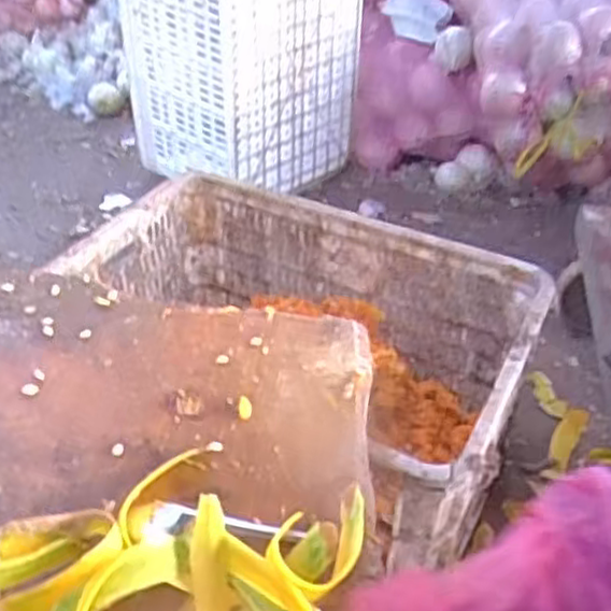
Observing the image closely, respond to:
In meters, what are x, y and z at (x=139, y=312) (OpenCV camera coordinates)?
(-0.164, 0.007, 0.754)

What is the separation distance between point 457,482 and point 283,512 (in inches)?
6.51

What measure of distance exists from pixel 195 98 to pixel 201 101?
0.014 m

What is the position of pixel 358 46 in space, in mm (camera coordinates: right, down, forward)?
(112, -542, 1630)

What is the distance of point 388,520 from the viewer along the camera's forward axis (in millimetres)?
734

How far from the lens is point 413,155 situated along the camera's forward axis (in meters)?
1.628

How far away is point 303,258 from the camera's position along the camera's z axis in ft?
3.452

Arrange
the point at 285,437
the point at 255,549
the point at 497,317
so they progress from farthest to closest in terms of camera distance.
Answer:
the point at 497,317 > the point at 285,437 > the point at 255,549

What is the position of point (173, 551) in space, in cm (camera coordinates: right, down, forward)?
(-9.3, 17.3, 52.9)

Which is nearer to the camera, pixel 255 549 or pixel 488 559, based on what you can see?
pixel 488 559

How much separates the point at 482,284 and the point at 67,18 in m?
1.734

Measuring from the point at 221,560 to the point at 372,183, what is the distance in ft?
3.886

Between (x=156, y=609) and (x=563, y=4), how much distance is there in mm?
1258

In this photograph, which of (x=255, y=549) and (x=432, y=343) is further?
(x=432, y=343)

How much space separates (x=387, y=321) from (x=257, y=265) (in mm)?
214

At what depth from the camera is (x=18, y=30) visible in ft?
7.070

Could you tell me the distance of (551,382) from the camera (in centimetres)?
113.1

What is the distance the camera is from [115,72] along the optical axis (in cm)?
202.6

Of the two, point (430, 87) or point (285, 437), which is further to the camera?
point (430, 87)

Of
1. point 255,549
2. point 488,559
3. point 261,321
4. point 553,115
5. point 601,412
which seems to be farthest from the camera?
point 553,115

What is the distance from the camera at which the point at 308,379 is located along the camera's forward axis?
0.704 meters

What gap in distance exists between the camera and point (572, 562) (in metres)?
0.313

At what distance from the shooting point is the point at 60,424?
0.641 m
